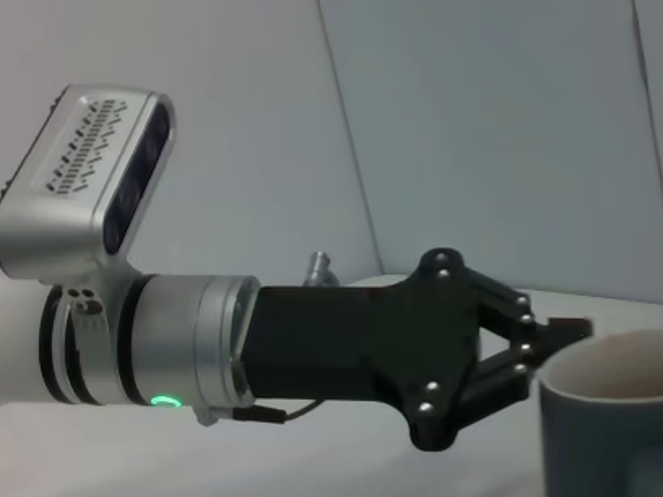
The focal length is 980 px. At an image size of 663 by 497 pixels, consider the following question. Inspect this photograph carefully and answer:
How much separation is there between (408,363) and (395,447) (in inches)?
7.07

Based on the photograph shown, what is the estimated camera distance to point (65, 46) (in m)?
0.845

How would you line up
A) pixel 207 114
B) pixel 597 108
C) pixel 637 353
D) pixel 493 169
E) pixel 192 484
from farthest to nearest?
pixel 207 114 > pixel 493 169 > pixel 597 108 > pixel 192 484 > pixel 637 353

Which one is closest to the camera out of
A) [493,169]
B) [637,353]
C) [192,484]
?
[637,353]

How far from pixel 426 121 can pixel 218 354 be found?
1.637 feet

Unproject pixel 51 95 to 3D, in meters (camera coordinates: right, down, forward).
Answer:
(-0.234, -0.129, 0.842)

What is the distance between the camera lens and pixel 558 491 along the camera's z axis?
337 mm

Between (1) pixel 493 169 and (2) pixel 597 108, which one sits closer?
(2) pixel 597 108

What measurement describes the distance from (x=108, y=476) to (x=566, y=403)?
0.363 meters

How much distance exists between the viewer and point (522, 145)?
76.1 centimetres

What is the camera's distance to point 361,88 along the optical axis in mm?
927

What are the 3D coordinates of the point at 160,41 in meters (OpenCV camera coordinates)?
(-0.152, -0.184, 0.883)

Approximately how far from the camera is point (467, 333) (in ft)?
1.280

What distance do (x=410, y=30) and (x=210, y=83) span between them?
0.196m

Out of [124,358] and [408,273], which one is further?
[408,273]

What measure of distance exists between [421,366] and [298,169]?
0.594m

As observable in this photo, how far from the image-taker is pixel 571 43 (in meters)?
0.685

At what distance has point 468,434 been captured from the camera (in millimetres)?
546

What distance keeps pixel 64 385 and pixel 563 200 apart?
17.38 inches

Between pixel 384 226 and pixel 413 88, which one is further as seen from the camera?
pixel 384 226

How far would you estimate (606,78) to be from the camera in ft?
2.189

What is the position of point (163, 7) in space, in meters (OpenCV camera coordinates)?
(-0.149, -0.214, 0.883)

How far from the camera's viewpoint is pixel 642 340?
14.30 inches
